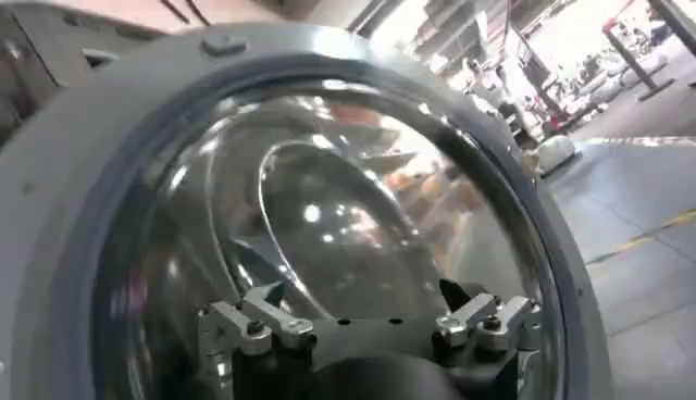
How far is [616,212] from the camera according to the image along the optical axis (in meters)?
1.69

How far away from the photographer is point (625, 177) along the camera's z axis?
2052 mm

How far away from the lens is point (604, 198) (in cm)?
200.0

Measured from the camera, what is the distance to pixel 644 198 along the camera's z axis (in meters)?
1.62

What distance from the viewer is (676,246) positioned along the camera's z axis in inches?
44.33

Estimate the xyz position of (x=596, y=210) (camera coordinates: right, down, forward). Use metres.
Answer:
(1.320, 0.030, 1.900)

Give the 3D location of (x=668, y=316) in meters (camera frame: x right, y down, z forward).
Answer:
(0.787, 0.277, 0.879)

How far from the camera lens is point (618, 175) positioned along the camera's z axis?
7.182ft

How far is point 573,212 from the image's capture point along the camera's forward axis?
2.13 metres

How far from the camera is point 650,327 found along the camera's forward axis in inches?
34.67

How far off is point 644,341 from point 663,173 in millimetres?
1305
